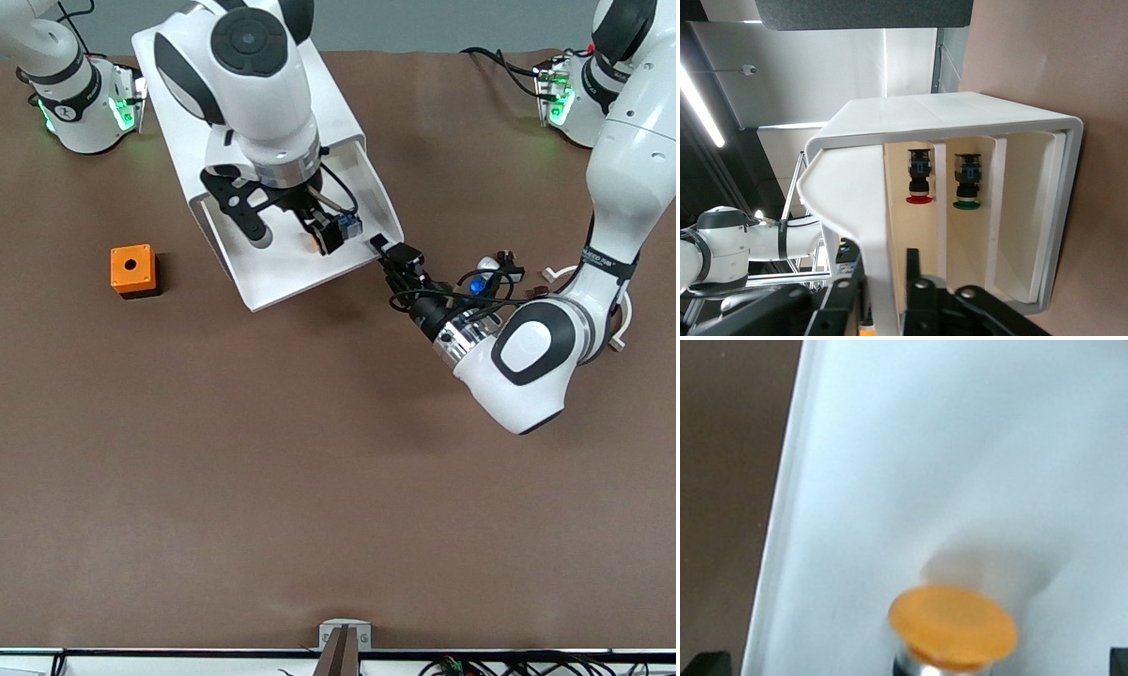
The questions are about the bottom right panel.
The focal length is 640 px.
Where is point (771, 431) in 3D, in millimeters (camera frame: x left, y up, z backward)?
(85, 50, -422)

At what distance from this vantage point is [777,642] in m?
0.252

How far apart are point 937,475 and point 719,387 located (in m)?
0.233

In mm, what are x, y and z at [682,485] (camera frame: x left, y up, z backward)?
(146, 17, -439)

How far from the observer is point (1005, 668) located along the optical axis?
0.260m

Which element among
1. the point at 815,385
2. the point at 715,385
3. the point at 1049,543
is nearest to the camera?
the point at 815,385

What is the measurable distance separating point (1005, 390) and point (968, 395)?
0.042 feet

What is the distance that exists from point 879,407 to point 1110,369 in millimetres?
82

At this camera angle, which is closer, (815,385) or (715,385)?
(815,385)

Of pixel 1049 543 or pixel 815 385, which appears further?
pixel 1049 543

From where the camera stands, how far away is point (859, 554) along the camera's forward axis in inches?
9.63

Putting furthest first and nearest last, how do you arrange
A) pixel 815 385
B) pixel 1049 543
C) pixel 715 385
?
pixel 715 385, pixel 1049 543, pixel 815 385

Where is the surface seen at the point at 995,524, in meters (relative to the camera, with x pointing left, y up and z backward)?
(-0.034, -0.006, -0.239)

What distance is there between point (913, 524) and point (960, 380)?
0.186 ft

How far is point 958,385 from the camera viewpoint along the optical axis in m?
0.221

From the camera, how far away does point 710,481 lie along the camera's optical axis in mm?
436

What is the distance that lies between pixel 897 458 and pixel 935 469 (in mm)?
14

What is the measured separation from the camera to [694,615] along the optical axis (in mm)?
469

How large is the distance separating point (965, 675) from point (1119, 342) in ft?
0.425

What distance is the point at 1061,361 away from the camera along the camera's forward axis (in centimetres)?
21.5

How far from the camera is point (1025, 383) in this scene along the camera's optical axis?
0.219m

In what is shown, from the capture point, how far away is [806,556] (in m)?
0.242
